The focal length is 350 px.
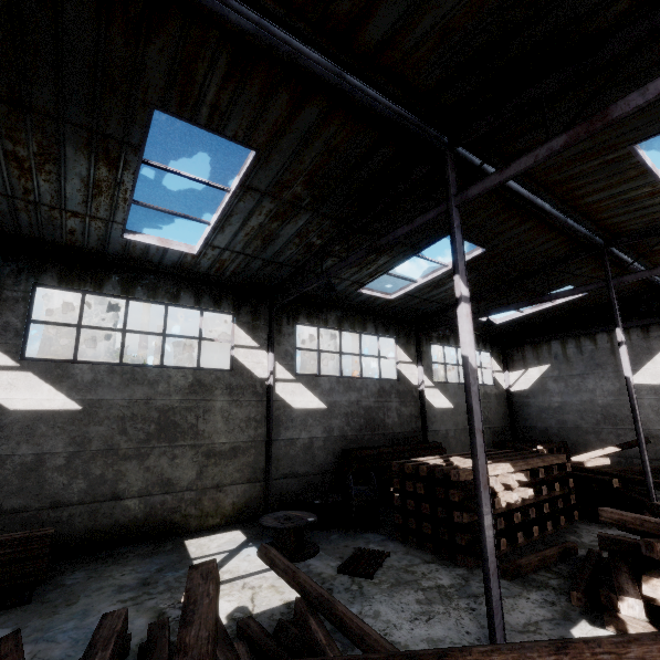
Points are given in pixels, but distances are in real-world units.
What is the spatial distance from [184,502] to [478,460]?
8636mm

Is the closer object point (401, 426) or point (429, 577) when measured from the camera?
point (429, 577)

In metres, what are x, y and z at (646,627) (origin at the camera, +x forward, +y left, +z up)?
(5.31, -4.71, -4.44)

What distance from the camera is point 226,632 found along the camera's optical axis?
3.95m

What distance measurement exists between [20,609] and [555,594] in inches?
389

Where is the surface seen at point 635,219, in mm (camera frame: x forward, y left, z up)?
(10229, -8603, 3108)

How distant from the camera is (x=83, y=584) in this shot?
7154mm

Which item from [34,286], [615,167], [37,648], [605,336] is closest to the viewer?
[37,648]

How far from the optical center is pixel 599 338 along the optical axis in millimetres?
18184

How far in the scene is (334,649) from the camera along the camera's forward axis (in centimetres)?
402

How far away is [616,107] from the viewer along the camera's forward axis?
489 cm

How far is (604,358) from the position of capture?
17935 millimetres

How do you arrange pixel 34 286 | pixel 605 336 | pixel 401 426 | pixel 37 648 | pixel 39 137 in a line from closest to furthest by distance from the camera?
pixel 37 648, pixel 39 137, pixel 34 286, pixel 401 426, pixel 605 336

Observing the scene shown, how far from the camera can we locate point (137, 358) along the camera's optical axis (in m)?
34.3

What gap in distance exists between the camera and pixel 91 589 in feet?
22.7

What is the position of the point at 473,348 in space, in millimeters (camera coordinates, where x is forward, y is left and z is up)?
(6329, -2541, -342)

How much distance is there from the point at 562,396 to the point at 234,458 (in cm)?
1742

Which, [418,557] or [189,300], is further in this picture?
[189,300]

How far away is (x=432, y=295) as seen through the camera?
15042 millimetres

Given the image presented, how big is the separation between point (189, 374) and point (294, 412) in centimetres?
402

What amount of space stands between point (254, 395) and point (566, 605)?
9.41 m

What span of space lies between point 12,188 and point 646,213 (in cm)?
1558

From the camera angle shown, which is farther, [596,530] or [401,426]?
[401,426]
